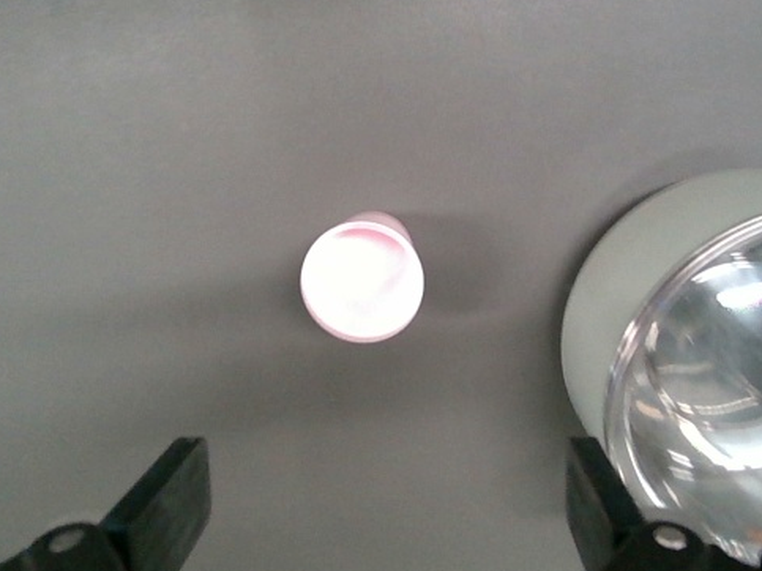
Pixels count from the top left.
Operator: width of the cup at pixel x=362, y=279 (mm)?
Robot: around 79 mm
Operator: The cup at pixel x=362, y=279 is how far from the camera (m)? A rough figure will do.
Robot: around 0.40 m
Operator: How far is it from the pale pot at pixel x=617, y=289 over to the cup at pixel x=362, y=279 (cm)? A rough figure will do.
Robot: around 16 cm
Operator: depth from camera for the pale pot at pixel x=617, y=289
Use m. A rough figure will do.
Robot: around 0.38 m
